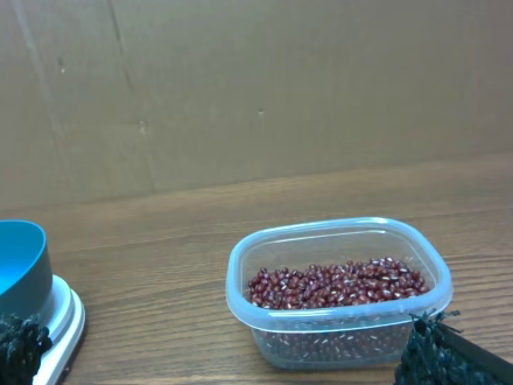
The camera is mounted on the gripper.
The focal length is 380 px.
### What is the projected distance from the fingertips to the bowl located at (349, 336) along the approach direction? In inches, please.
4.9

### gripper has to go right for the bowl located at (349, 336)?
yes

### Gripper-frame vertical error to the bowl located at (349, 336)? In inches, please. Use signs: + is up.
-4.8

